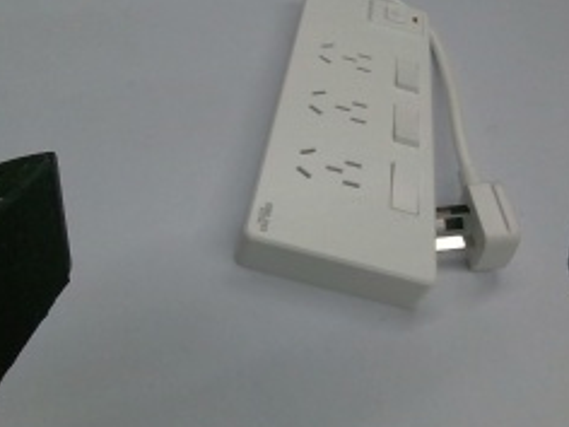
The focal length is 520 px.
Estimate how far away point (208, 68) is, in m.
0.315
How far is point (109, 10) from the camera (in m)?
0.333
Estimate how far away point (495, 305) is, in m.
0.249
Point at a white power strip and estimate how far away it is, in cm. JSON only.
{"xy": [338, 232], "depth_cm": 22.9}
